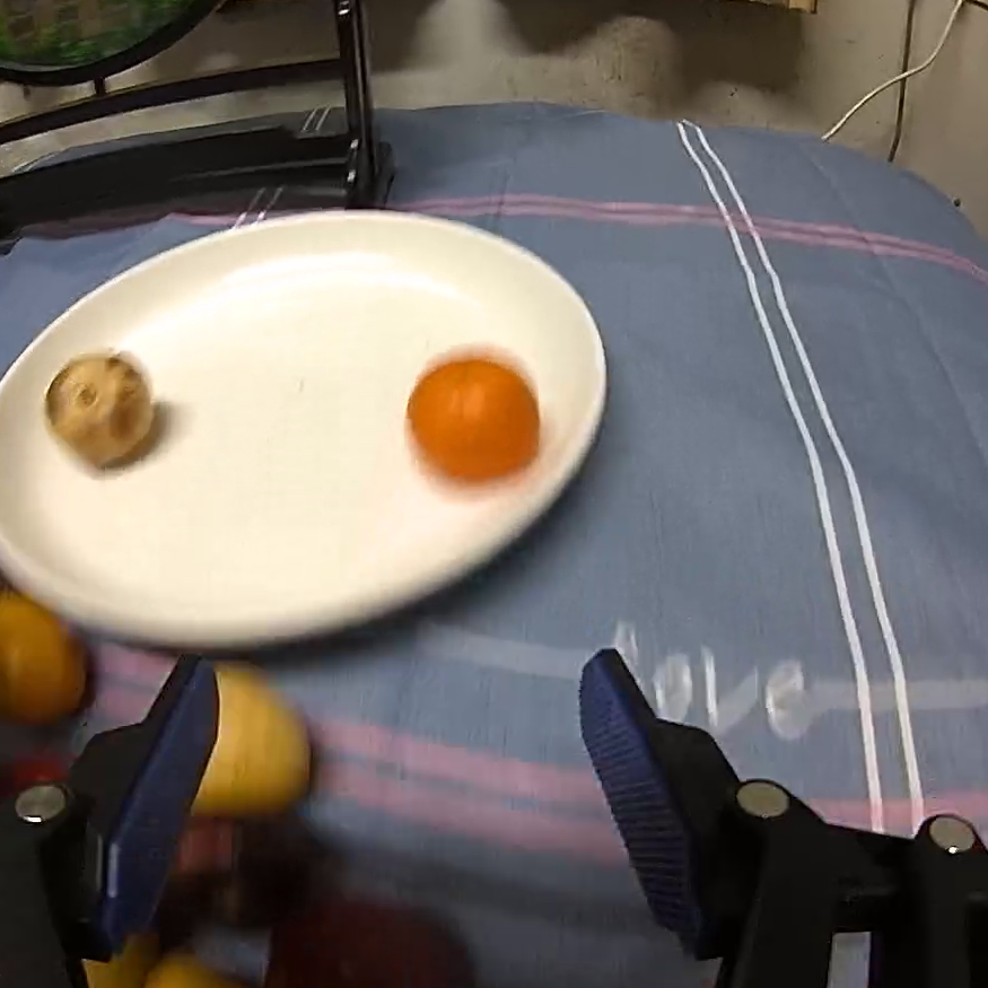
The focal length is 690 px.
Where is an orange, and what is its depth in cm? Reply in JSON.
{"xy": [472, 418], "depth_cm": 22.0}
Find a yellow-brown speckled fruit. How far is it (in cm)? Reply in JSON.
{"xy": [99, 409], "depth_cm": 25.4}
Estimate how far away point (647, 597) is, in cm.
20.6
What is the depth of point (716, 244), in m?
0.332
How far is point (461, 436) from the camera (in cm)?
22.2
